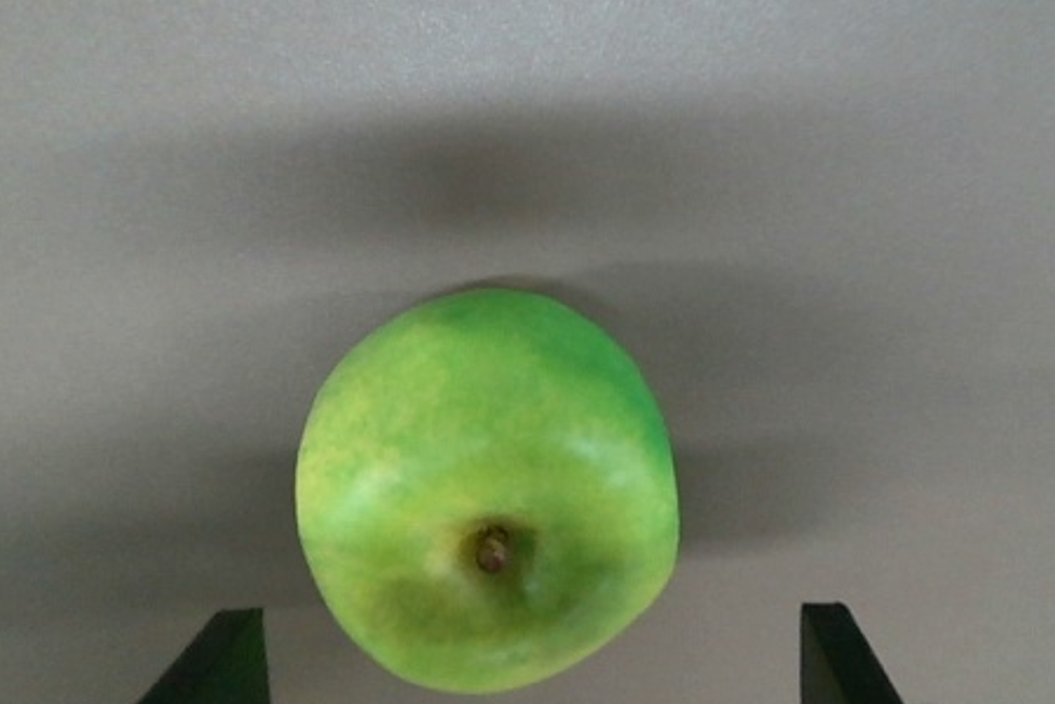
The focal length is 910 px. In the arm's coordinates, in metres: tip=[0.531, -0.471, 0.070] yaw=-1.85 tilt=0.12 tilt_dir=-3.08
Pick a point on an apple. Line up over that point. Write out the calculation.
Apple: at (488, 519)
Spot straight below the gripper: (535, 587)
Gap right in the image ≈ -0.009 m
Gap up in the image ≈ 0.015 m
Image right, in the arm's axes = (cos(yaw), sin(yaw)) = (cos(-1.85), sin(-1.85)) = (-0.276, -0.961)
Image up, in the arm's axes = (-sin(yaw), cos(yaw)) = (0.961, -0.276)
Move = gap right × image right + gap up × image up = -0.009 × (-0.276, -0.961) + 0.015 × (0.961, -0.276) = (0.017, 0.005) m
Target = tip + move = (0.531, -0.471) + (0.017, 0.005) = (0.548, -0.466) m
Length of the move = √(0.017² + 0.005²) = 0.018 m
Lined up before moving (within 0.02 m)? 0.018 < 0.02, so yes
